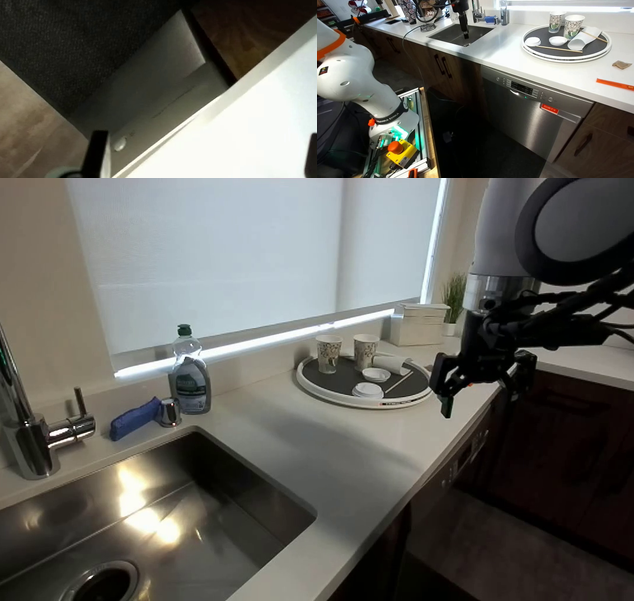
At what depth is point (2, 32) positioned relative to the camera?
3.843 ft

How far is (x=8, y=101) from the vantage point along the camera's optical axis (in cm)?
124.7

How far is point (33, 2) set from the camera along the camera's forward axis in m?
1.144

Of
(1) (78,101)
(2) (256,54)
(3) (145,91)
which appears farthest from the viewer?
(1) (78,101)

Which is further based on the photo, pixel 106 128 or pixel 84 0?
pixel 84 0

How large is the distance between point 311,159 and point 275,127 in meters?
0.174

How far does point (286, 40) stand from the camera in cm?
38.1

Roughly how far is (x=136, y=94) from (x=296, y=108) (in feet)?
1.174

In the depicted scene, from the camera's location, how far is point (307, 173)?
16.3 centimetres

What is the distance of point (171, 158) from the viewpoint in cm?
36.5

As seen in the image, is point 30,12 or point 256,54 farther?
point 30,12

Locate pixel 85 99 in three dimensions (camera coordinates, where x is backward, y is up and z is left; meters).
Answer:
(-1.232, -0.037, 0.247)

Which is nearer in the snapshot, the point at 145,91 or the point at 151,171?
the point at 151,171

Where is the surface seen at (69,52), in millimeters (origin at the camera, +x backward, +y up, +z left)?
(-1192, 120, 292)

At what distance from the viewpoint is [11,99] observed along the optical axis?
124.6 centimetres

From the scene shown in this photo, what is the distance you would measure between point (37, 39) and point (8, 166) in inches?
19.68

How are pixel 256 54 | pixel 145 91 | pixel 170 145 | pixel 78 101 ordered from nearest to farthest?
1. pixel 170 145
2. pixel 256 54
3. pixel 145 91
4. pixel 78 101

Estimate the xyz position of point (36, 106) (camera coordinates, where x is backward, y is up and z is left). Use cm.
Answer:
(-125.4, -6.2, 42.5)

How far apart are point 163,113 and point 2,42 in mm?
923

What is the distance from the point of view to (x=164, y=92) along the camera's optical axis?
1.676ft

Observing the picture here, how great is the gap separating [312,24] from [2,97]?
1132 millimetres

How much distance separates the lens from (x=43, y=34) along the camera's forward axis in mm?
1174

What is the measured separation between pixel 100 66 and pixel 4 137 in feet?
1.469
